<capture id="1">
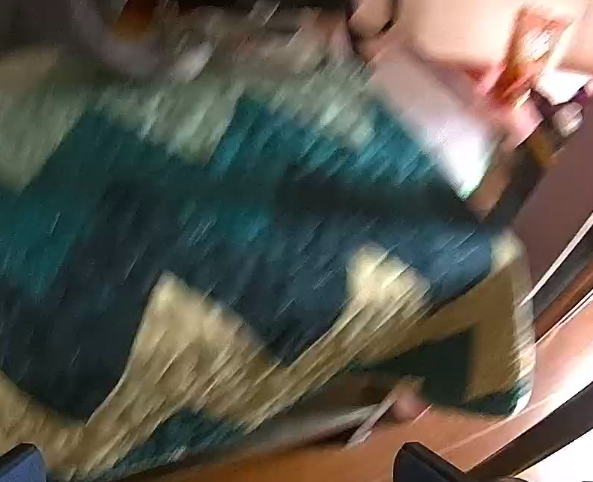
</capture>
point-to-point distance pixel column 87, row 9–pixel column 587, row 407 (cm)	55.8
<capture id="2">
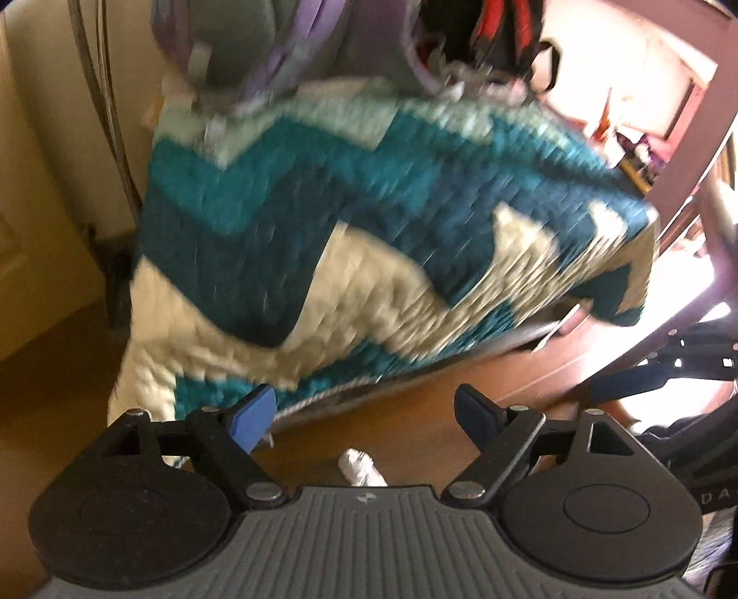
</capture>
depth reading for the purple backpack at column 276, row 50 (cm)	27.3
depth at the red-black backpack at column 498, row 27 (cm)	41.2
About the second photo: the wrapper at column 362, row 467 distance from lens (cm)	49.0
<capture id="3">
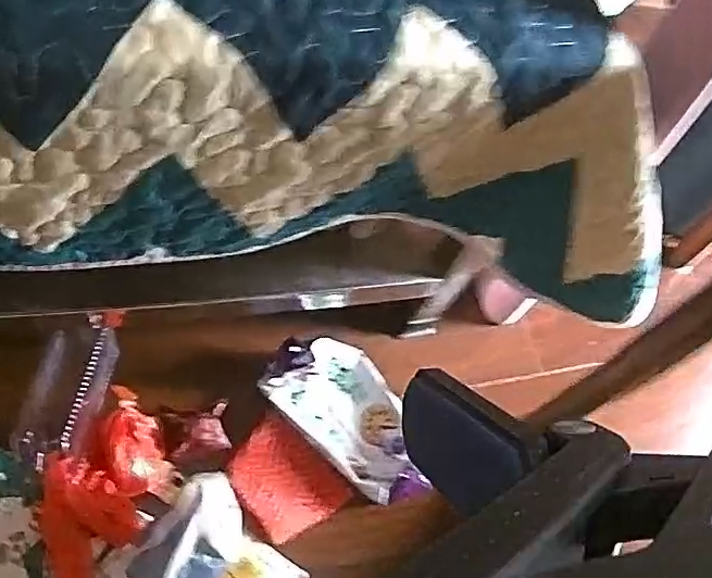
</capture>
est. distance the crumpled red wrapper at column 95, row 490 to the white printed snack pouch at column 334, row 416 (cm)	22.9
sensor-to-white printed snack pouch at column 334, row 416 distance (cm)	72.7
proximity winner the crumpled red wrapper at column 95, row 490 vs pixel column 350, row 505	crumpled red wrapper at column 95, row 490
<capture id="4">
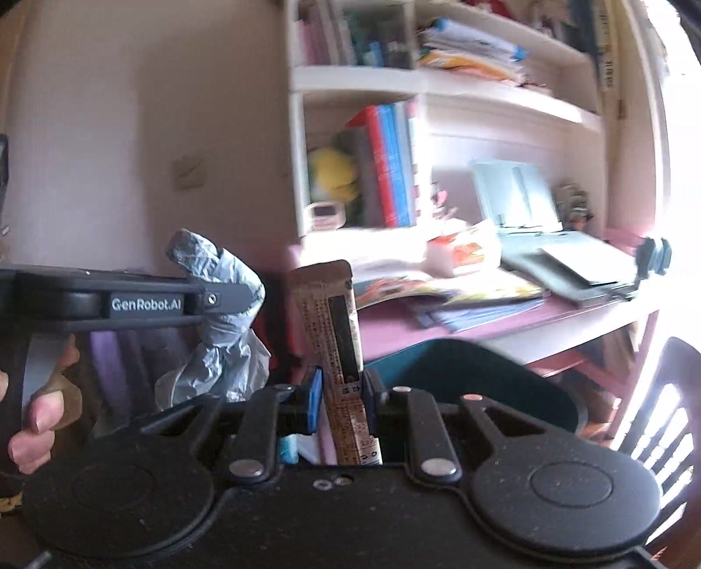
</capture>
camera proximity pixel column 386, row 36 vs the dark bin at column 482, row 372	dark bin at column 482, row 372
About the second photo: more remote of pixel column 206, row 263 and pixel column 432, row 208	pixel column 432, row 208
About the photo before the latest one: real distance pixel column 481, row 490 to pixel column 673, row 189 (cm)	89.6
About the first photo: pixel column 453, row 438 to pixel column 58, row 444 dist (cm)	61.5
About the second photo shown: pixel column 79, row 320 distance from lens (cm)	57.5
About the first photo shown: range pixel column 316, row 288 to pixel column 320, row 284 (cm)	0.5
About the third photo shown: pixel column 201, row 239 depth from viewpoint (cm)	52.1
